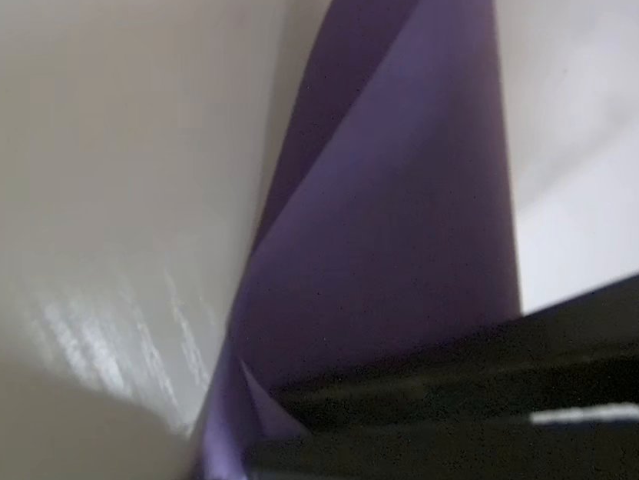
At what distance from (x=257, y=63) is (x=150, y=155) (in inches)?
0.97

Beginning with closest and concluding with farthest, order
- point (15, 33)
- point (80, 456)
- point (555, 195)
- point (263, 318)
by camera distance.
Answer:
point (15, 33), point (80, 456), point (263, 318), point (555, 195)

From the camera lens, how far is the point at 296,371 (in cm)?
11.0

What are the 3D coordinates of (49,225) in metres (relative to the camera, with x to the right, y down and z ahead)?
(-0.039, -0.002, 0.068)

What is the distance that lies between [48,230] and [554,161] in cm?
14.8

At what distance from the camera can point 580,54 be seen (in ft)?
0.55

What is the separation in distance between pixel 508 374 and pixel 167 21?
7.7 cm

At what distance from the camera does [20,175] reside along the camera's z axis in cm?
6.4

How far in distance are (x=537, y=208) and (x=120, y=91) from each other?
0.13 meters

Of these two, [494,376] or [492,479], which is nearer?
[492,479]

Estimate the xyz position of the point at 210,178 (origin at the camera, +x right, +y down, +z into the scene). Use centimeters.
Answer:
(-1.9, -1.0, 8.7)

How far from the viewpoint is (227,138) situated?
8.7 cm

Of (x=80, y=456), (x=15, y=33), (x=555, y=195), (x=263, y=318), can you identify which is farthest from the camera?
(x=555, y=195)

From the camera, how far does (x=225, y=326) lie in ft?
0.32

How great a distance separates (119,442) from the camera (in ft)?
0.28

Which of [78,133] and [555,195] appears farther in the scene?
[555,195]

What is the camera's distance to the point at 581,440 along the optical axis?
74mm

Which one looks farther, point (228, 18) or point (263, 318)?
point (263, 318)

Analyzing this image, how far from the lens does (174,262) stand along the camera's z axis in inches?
3.35

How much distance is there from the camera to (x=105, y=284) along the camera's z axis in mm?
77

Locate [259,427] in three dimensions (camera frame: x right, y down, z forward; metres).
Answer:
(-0.013, 0.036, 0.107)
